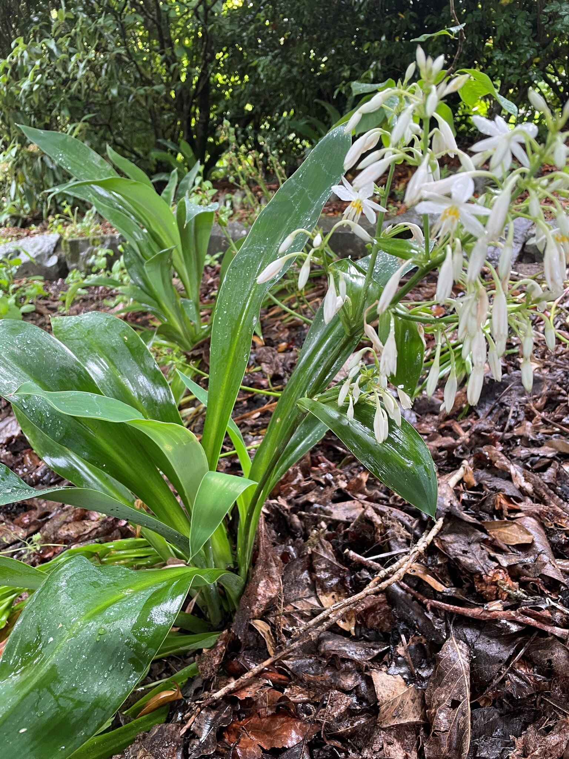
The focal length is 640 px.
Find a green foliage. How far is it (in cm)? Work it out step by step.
Pixel: (142, 231)
Opposite edges: (28, 127), (207, 332)
Span in pixels = sqrt((207 - 28)^2 + (332 - 127)^2) = 272 px
Actual span ≈ 51.5 cm
Distance = focal length * actual span / span in pixels = 640 * 51.5 / 272 = 121.2 cm
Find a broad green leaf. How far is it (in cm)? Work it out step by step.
Pixel: (251, 264)
Opposite edges: (209, 461), (339, 128)
Span in pixels = sqrt((339 - 209)^2 + (461 - 128)^2) = 357 px
Actual span ≈ 38.0 cm
Distance = focal length * actual span / span in pixels = 640 * 38.0 / 357 = 68.1 cm
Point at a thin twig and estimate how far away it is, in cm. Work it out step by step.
Pixel: (325, 620)
Opposite edges: (181, 732), (459, 470)
Span in pixels = sqrt((459 - 181)^2 + (732 - 470)^2) = 382 px
Actual span ≈ 37.6 cm
Distance = focal length * actual span / span in pixels = 640 * 37.6 / 382 = 63.0 cm
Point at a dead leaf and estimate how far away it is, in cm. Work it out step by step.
Pixel: (272, 730)
Opposite edges: (225, 731), (319, 729)
Span in pixels = sqrt((319 - 225)^2 + (731 - 729)^2) = 94 px
Actual span ≈ 8.5 cm
Distance = focal length * actual span / span in pixels = 640 * 8.5 / 94 = 57.9 cm
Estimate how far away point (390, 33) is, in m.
1.725
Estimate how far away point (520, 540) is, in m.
0.686
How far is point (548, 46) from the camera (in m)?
1.569
